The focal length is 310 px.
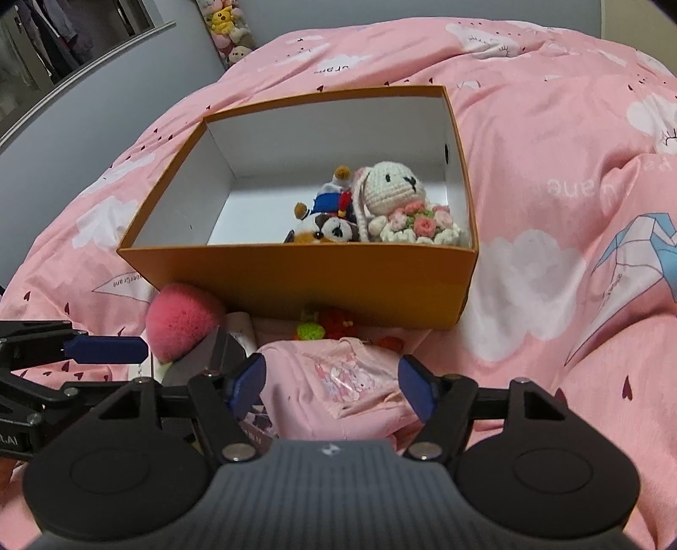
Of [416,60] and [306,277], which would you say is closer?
[306,277]

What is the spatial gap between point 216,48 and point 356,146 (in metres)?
2.183

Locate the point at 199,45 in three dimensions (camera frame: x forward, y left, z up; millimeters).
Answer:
(1554, 913, 1617)

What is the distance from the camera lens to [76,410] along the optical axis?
0.093 meters

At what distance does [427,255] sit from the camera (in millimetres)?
178

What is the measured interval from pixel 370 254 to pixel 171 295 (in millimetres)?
184

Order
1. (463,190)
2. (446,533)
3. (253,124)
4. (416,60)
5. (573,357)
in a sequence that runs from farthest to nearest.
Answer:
(416,60) → (253,124) → (463,190) → (573,357) → (446,533)

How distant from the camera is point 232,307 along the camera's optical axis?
0.978 ft

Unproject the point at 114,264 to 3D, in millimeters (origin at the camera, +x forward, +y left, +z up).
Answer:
(319, 267, 23)

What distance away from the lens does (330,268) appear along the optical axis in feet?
0.687

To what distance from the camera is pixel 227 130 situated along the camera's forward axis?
357 millimetres

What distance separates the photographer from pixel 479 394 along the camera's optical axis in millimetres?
83

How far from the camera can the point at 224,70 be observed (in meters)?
1.855

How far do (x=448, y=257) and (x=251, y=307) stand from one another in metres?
0.188

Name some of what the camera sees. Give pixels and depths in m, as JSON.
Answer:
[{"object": "small dog plush", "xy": [330, 224], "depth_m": 0.265}, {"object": "crochet strawberry", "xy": [337, 323], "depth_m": 0.250}, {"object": "pink pompom", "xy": [182, 317], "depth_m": 0.255}, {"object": "orange box", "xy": [321, 275], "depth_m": 0.219}, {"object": "crochet bunny", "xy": [393, 186], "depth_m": 0.254}, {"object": "pink pouch", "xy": [338, 376], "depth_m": 0.192}]

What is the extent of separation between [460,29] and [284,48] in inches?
26.01

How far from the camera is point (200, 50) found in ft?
5.176

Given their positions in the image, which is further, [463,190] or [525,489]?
[463,190]
